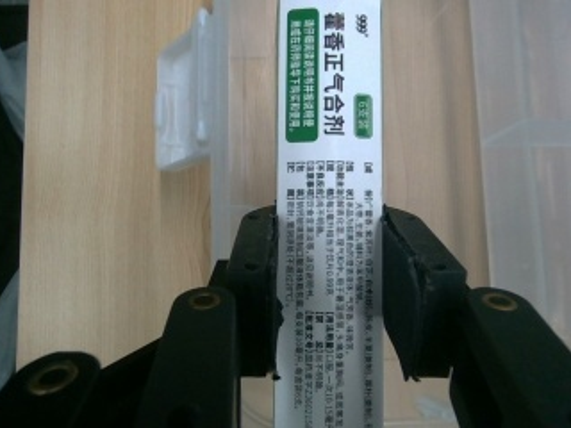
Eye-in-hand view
Q1. Quick one: depth of the surface at 525,270 in inches? Number only.
A1. 10.6

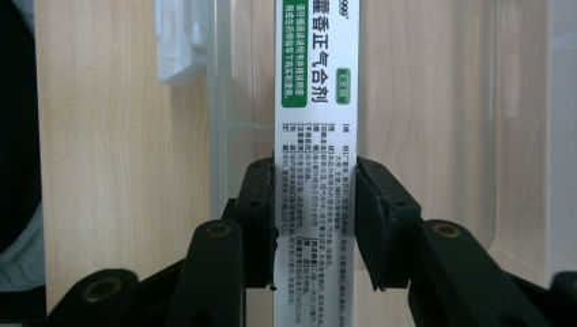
Q2. Quick one: depth of the surface at 396,89 in inches? Number only.
A2. 8.2

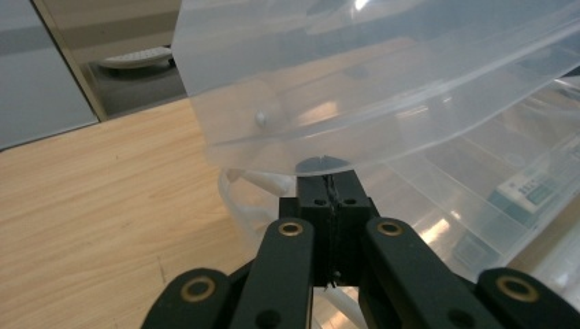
Q3. Quick one: depth of the surface at 219,189 in inches? Number only.
A3. 12.4

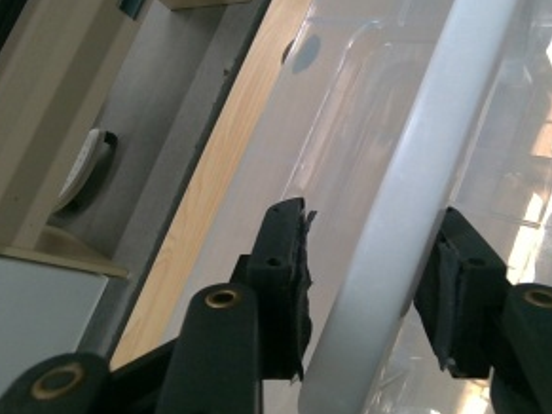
Q4. Quick one: depth of the surface at 211,196 in inches? Number only.
A4. 18.1

